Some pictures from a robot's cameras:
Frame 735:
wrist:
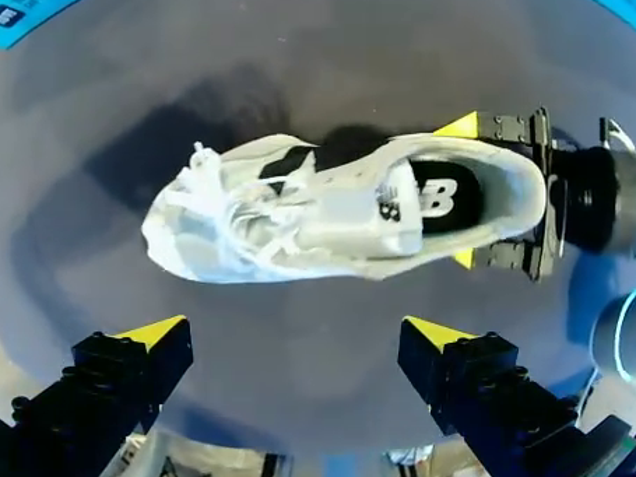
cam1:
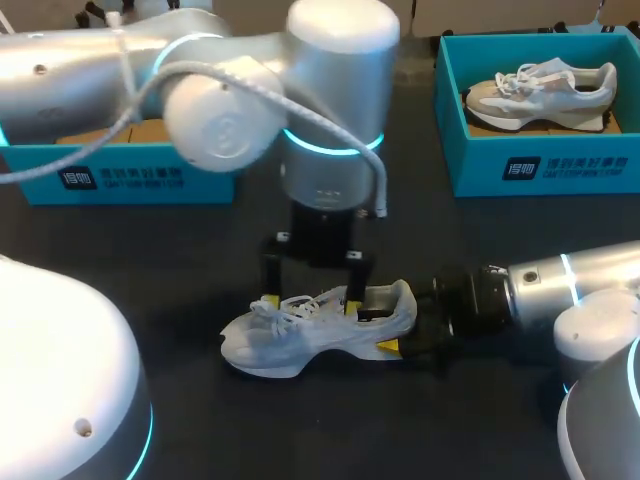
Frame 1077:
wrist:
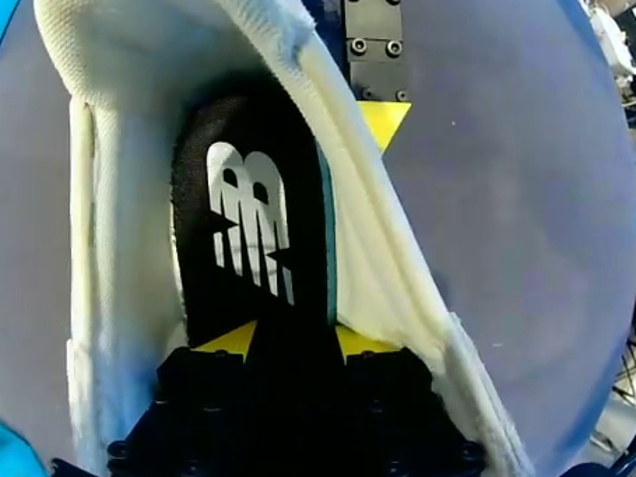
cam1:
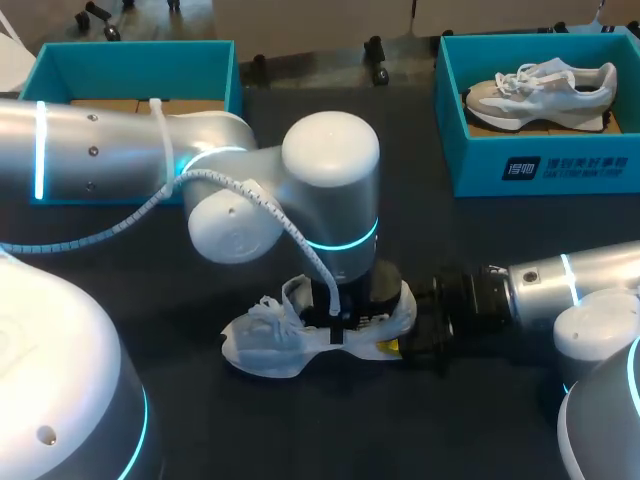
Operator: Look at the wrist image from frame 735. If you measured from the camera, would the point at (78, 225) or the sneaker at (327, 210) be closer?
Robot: The sneaker at (327, 210).
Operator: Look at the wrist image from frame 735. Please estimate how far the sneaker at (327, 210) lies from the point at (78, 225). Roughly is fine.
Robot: Roughly 30 centimetres.
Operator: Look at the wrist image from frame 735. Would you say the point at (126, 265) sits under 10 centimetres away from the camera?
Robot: Nope.
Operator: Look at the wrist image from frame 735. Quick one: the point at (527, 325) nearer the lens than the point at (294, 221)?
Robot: Nope.
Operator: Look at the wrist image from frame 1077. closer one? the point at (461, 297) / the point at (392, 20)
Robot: The point at (392, 20).
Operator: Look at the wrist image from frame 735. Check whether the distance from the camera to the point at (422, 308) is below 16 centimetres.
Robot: Nope.
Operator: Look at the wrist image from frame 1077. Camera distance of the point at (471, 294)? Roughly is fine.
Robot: Roughly 15 centimetres.
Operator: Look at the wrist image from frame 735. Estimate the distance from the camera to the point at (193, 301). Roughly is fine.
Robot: Roughly 28 centimetres.
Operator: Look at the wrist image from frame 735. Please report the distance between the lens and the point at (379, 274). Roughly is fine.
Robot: Roughly 15 centimetres.
